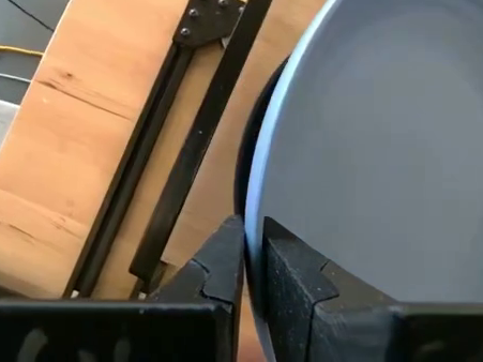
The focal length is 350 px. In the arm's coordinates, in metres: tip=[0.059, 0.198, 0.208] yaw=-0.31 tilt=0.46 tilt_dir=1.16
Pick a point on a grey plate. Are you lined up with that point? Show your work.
Grey plate: at (406, 172)
Spot straight below the gripper: (222, 218)
Offset right in the picture ≈ 0.068 m
Offset up in the picture ≈ 0.022 m
Picture right, in the arm's axes = (cos(yaw), sin(yaw)) = (cos(-0.31), sin(-0.31)) = (0.952, -0.305)
Picture up, in the arm's axes = (-sin(yaw), cos(yaw)) = (0.305, 0.952)
Move = offset right × picture right + offset up × picture up = 0.068 × (0.952, -0.305) + 0.022 × (0.305, 0.952) = (0.071, 0.000) m
Target = tip + move = (0.059, 0.198) + (0.071, 0.000) = (0.130, 0.198) m
Distance to move = √(0.071² + 0.000²) = 0.071 m
Lined up (within 0.02 m)? 0.071 ≥ 0.02, so no
